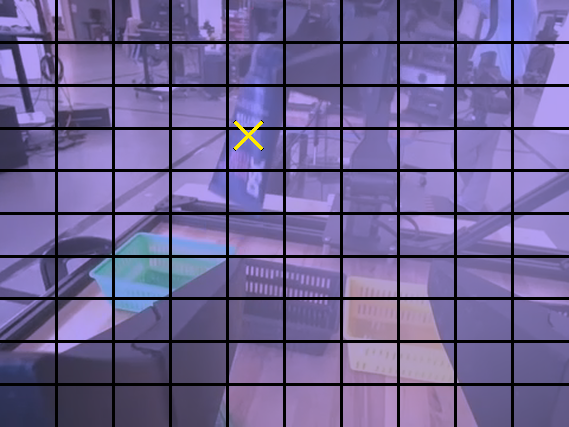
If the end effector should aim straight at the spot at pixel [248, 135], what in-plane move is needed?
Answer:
0.046 metres to the left / 0.020 metres up
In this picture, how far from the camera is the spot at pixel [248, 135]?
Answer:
0.244 metres
